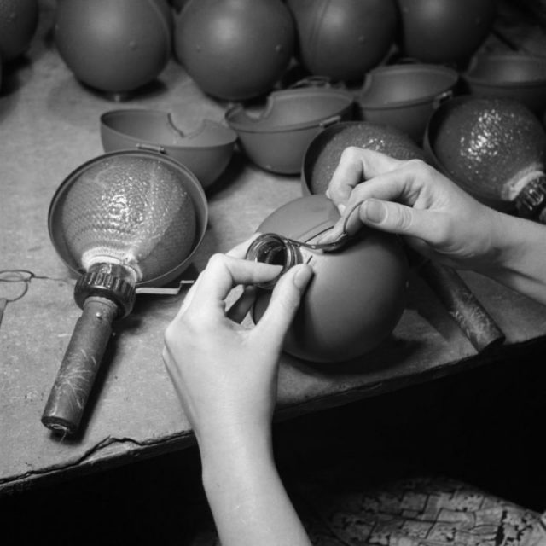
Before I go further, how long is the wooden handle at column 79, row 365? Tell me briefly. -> Approximately 100 mm.
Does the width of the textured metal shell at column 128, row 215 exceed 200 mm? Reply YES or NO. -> NO.
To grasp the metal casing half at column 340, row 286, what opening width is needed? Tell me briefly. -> About 115 mm.
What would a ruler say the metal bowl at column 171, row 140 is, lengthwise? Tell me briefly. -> Around 123 mm long.
